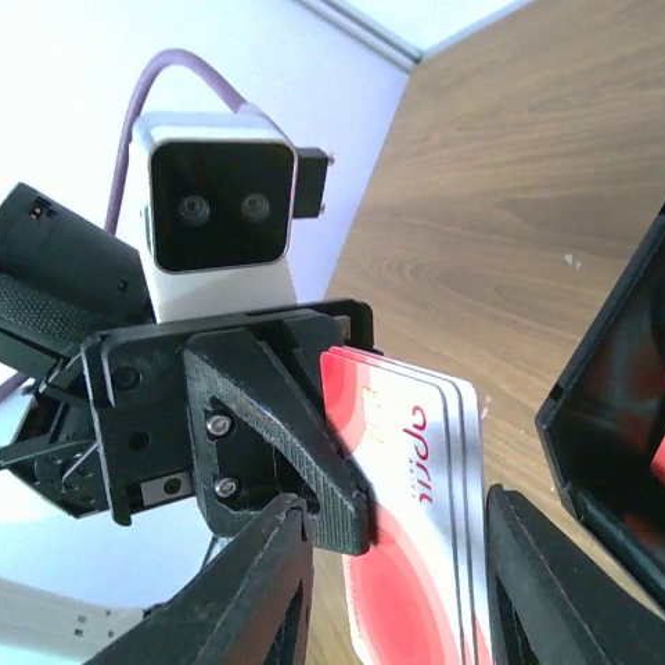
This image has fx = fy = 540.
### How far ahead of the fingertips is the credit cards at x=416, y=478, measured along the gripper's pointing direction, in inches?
Approximately 0.6 in.

